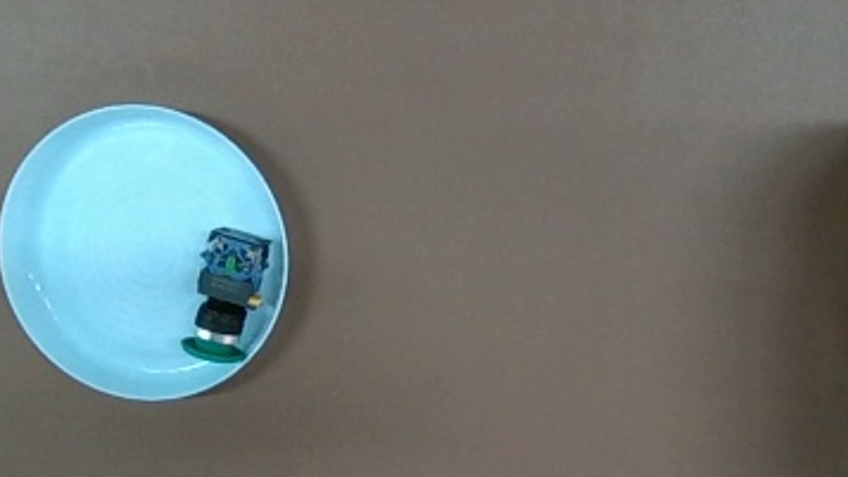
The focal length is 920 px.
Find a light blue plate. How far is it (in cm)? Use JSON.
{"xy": [117, 200], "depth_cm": 57.6}
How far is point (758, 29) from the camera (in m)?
0.526
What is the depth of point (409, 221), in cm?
56.3
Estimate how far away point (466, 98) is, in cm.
54.8
